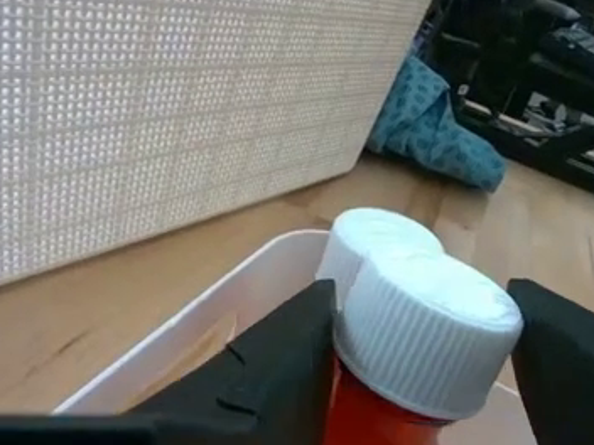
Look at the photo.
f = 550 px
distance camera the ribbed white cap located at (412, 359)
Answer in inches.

3.4 inches.

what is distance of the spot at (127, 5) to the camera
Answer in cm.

20.0 centimeters.

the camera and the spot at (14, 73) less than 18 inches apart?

Yes.

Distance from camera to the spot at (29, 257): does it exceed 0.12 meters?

Yes.

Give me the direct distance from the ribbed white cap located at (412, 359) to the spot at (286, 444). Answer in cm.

2.5 centimeters.

